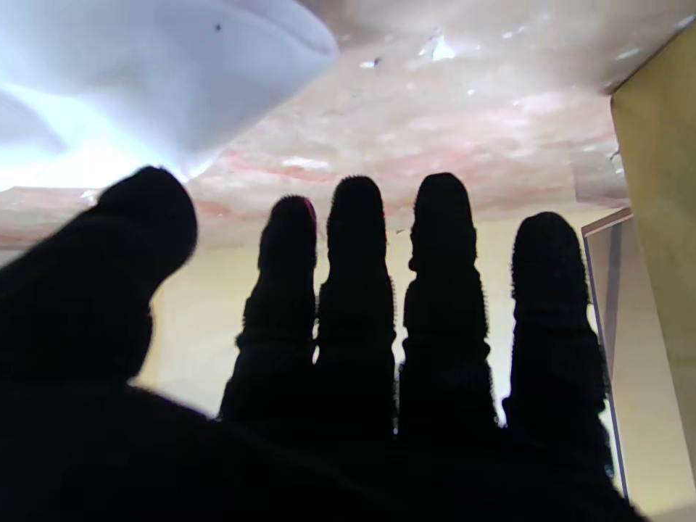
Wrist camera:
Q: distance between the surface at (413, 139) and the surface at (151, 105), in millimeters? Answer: 128 millimeters
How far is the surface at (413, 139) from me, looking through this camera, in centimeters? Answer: 21.3 centimeters
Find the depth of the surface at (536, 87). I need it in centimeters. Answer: 16.7 centimeters
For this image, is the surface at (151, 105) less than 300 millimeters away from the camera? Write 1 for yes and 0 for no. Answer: 1
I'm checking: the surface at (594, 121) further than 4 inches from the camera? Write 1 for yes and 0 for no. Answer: 1
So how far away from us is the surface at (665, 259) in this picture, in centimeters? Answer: 15.3 centimeters
